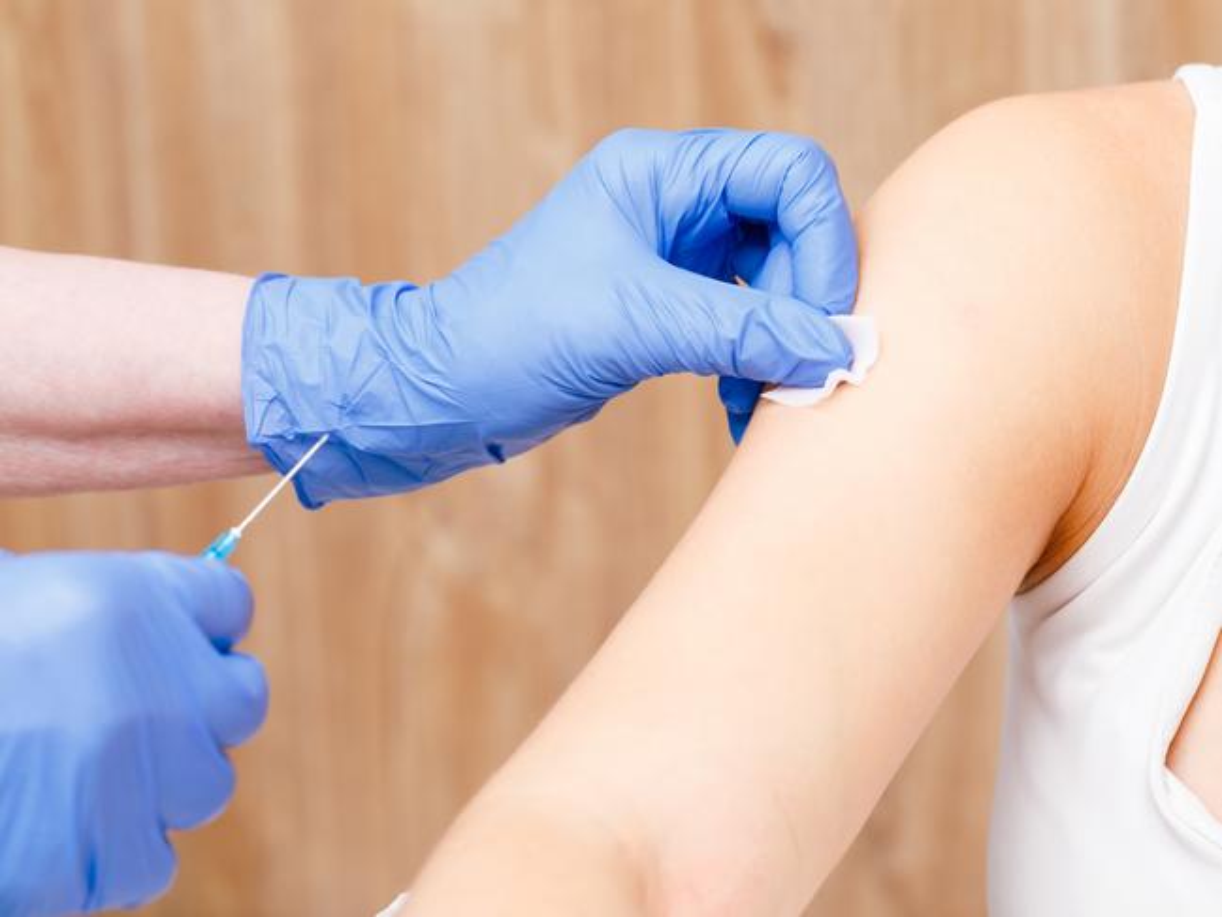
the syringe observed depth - 66.4 cm.
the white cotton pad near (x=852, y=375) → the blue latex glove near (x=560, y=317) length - 10.9 cm.
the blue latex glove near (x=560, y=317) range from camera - 67.3 cm.
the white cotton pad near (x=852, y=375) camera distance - 59.5 cm.
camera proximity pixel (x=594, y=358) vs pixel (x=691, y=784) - Pixel (x=691, y=784).
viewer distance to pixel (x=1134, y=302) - 58.9 cm.
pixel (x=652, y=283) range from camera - 66.2 cm.
